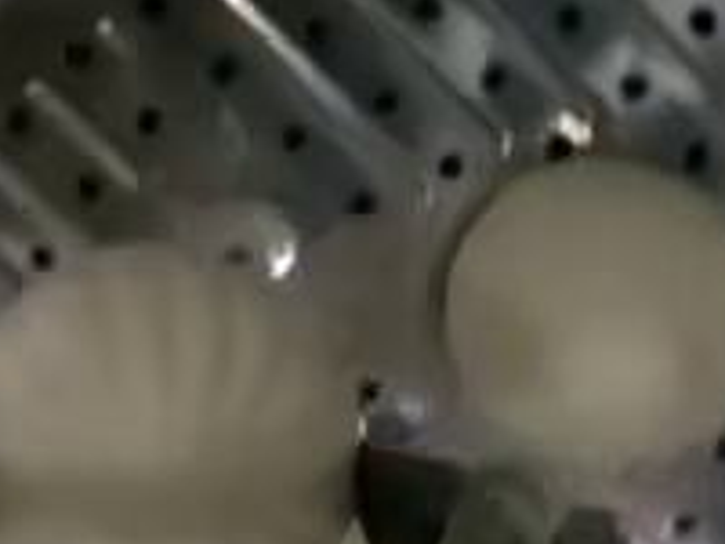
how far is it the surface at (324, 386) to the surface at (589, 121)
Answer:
Around 123 millimeters
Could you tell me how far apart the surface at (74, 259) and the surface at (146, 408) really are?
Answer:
Around 105 millimeters
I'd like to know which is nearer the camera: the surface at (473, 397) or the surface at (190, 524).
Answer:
The surface at (190, 524)
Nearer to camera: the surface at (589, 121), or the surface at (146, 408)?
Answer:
The surface at (146, 408)
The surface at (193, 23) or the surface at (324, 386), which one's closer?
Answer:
The surface at (324, 386)
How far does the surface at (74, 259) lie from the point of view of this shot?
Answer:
Around 308 millimeters
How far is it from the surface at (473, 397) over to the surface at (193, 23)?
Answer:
Around 121 millimeters
